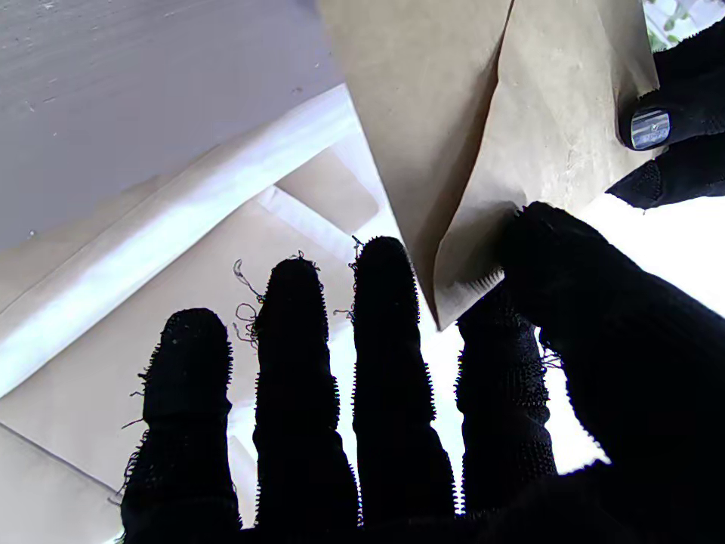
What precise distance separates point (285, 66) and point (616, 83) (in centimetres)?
35.5

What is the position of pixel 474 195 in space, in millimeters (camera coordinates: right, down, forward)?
(31, -21, 112)

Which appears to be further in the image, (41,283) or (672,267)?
(672,267)

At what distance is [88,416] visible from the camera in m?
0.520

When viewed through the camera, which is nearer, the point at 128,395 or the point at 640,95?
the point at 640,95

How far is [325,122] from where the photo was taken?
1.897 ft

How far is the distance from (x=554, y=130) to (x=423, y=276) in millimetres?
81

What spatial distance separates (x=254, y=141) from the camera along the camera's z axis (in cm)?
55.5

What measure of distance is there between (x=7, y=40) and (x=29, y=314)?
1.264 ft

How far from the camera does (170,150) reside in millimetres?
448

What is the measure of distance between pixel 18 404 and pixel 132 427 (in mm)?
131

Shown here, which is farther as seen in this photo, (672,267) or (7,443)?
(672,267)

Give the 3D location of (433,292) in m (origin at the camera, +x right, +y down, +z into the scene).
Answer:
(0.018, 0.005, 0.103)

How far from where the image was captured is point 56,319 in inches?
20.41

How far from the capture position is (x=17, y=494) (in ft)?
1.626

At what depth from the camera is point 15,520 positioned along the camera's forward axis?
1.599 feet

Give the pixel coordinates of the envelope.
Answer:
(496, 128)

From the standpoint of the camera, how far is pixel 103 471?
0.513 meters
